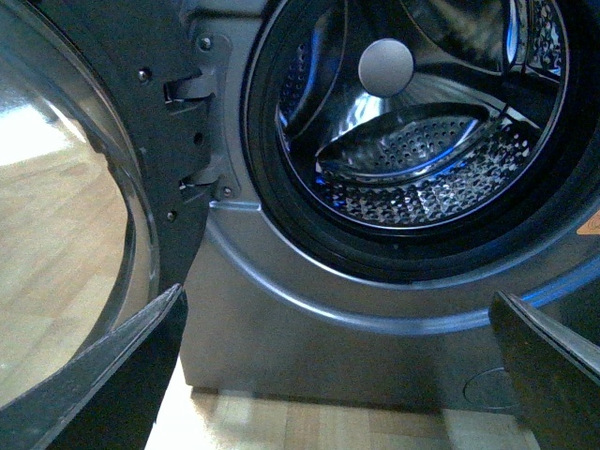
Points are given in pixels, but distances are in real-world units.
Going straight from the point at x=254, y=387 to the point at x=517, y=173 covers 51 cm.
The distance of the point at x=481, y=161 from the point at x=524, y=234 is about 17 cm.
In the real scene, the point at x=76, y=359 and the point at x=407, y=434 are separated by 65 cm, point to point.
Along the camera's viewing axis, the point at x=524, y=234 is 45 cm out.
